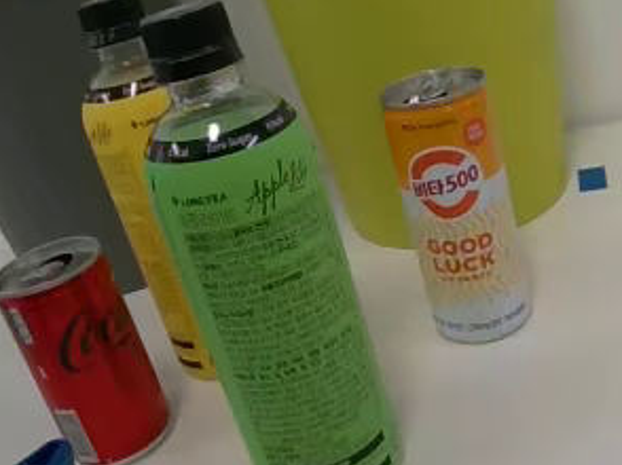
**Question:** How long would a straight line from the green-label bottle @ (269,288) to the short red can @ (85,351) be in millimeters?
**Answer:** Roughly 134 mm.

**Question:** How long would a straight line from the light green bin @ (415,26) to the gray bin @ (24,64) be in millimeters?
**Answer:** Roughly 241 mm.

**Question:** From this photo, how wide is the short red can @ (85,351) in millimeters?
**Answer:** Roughly 50 mm.

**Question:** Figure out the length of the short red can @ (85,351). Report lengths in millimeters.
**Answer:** Roughly 114 mm.

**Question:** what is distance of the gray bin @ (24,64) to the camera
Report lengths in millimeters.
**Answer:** Roughly 504 mm.

